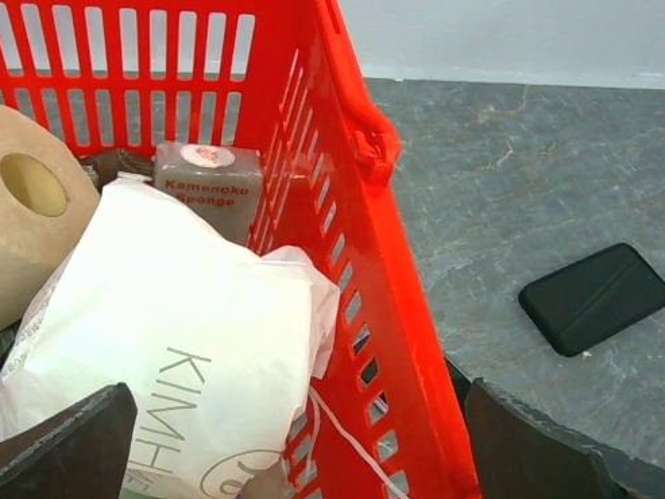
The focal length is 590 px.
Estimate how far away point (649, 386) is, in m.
0.51
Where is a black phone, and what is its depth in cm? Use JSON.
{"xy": [602, 293], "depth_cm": 53.8}
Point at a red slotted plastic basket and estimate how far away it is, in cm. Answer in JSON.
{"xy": [120, 73], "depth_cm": 33.4}
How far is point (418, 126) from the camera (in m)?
0.62
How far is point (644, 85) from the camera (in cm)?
73.2
